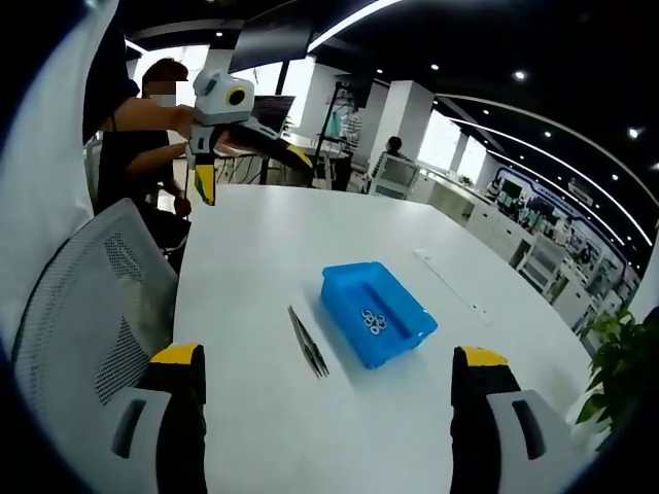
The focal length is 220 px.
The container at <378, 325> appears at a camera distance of 33 centimeters.
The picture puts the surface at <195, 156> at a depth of 20 centimeters.
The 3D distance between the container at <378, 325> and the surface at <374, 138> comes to 497 centimeters.
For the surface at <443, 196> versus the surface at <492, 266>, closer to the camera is the surface at <492, 266>.
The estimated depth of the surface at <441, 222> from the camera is 95 centimeters.
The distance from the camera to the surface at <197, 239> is 40 centimeters.
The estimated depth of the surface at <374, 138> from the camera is 440 centimeters.
